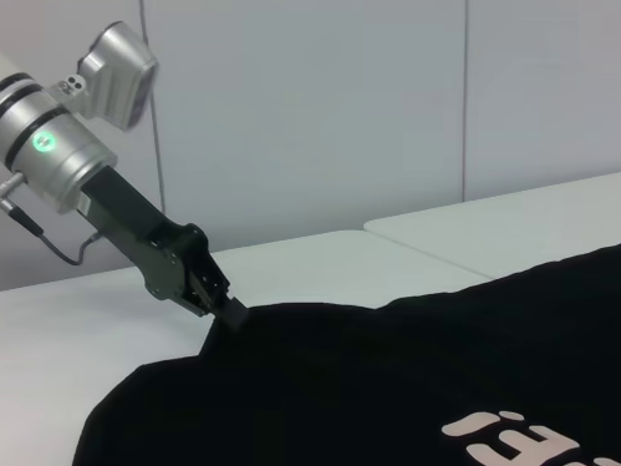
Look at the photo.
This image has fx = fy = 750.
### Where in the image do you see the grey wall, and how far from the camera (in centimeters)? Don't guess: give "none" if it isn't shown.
(383,81), 91.4 cm

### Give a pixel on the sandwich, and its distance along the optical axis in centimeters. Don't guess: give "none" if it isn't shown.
none

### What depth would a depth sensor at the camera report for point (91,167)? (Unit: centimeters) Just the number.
52.9

